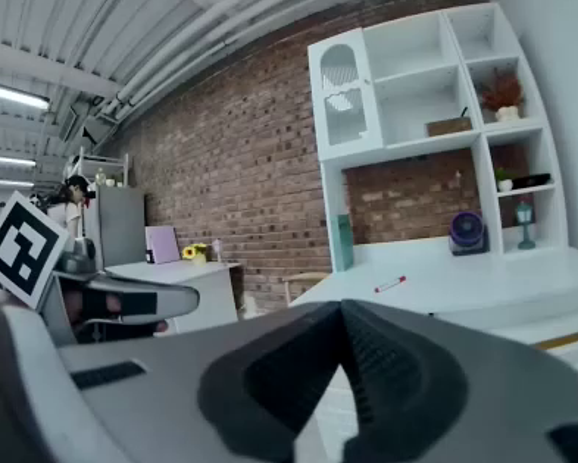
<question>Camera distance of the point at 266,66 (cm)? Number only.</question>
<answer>141.9</answer>
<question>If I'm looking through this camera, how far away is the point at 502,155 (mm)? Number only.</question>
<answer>707</answer>
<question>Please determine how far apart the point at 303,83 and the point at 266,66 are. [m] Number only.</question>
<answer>0.403</answer>
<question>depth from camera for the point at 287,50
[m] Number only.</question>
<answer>1.315</answer>
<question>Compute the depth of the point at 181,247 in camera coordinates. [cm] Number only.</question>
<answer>206.7</answer>
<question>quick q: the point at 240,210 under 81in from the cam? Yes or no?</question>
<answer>Yes.</answer>
